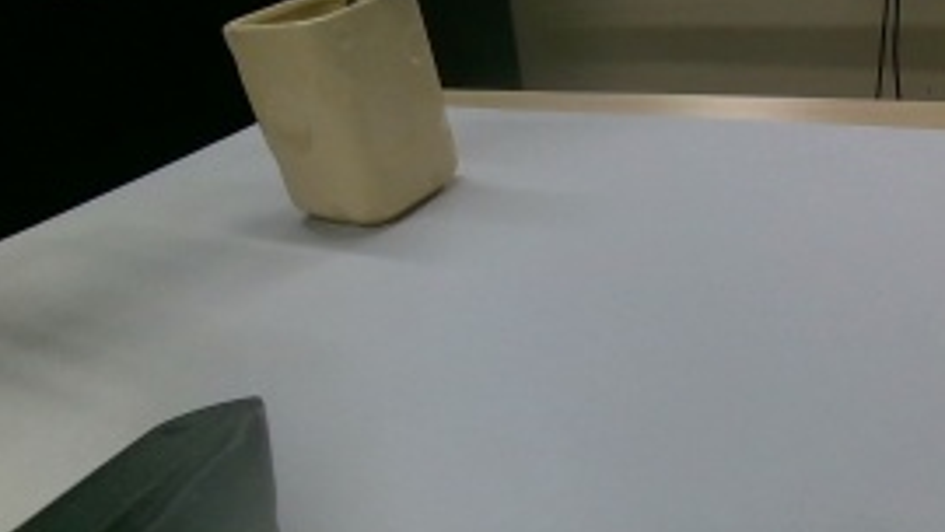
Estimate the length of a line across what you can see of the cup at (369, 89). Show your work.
Physical size ≈ 9.7 cm
Opposite edges: (263, 135), (431, 63)
Size in pixels = √((431 − 263)² + (135 − 63)²) = 183 px
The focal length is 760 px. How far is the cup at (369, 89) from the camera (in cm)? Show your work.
Depth = focal length × physical size ÷ size in pixels = 760 × 9.7 ÷ 183 = 40.3 cm
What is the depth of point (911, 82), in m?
1.363
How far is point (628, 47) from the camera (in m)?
1.595
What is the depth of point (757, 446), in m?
0.228
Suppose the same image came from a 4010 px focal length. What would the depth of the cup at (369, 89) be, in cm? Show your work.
Depth = focal length × physical size ÷ size in pixels = 4010 × 9.7 ÷ 183 = 212.6 cm
